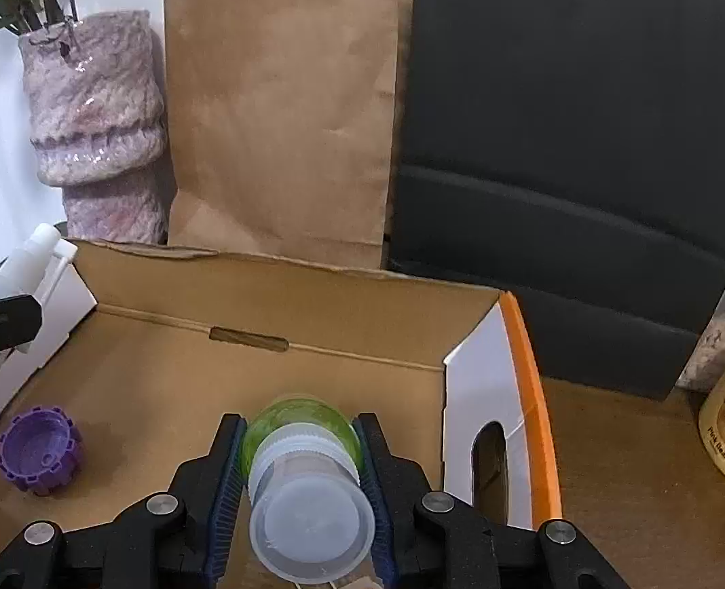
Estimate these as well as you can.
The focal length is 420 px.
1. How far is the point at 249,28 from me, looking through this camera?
25.3 centimeters.
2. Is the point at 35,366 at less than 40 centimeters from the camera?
Yes.
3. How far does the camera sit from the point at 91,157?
27.0 centimeters.
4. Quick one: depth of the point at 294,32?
24.7 centimeters.
